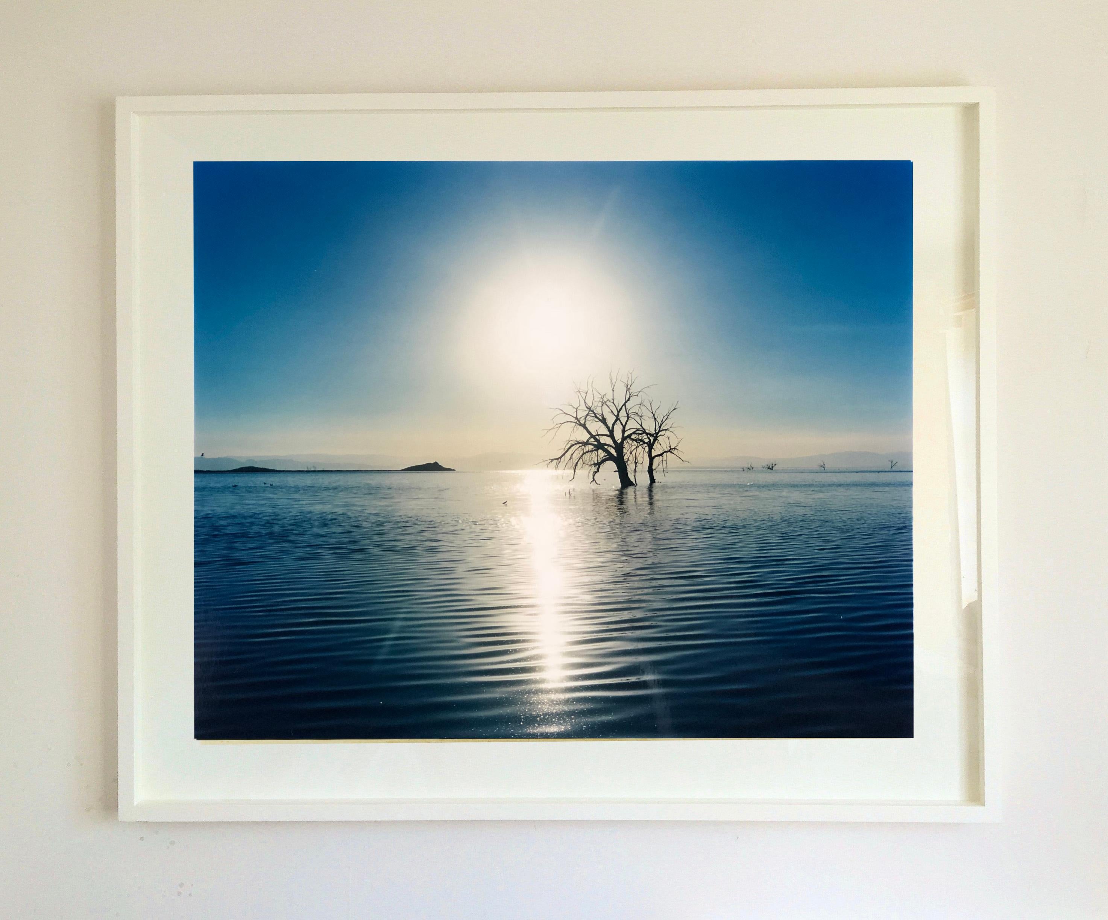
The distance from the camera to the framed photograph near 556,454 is 27 inches.
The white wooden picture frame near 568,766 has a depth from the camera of 27 inches.
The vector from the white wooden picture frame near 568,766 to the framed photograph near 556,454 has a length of 9 inches.
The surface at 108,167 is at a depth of 27 inches.
